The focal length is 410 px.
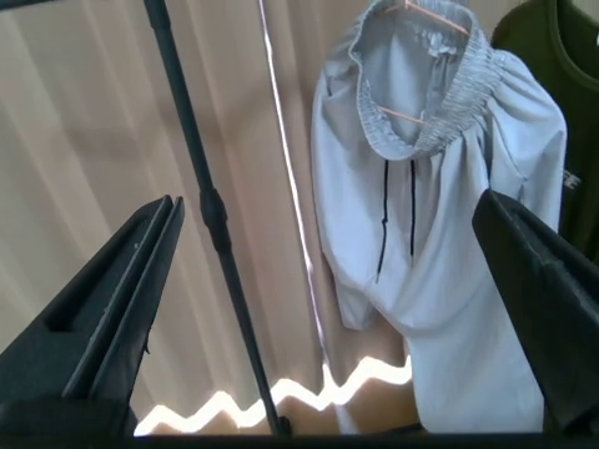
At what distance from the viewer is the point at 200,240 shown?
2.794 ft

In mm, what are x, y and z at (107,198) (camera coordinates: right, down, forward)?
(-364, -49, 765)

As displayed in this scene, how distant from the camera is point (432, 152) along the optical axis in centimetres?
40.8

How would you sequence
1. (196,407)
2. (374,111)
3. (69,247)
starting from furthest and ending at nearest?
(196,407) > (69,247) > (374,111)

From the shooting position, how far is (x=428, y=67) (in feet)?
1.665

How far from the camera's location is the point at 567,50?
1.595 ft

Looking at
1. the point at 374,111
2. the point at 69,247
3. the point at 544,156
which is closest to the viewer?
the point at 544,156

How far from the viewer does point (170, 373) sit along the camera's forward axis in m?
1.055

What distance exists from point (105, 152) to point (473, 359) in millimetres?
677

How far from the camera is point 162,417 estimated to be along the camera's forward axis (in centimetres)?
114.0

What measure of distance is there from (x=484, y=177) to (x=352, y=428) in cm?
95.1

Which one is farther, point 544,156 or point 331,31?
point 331,31

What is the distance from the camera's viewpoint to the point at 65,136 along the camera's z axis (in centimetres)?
69.7

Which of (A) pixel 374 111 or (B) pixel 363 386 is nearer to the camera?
(A) pixel 374 111

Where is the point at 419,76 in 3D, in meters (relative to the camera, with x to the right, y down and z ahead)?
(0.159, -0.195, 0.532)

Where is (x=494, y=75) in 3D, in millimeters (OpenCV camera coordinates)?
(167, -127, 343)

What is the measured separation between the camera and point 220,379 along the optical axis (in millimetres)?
1104

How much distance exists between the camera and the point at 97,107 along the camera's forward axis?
67.1 centimetres

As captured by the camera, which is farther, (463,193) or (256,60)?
(256,60)

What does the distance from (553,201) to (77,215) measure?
77.8 cm

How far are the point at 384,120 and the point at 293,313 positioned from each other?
1.973 feet

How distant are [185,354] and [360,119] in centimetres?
75.3

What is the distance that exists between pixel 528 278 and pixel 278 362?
1.066 meters
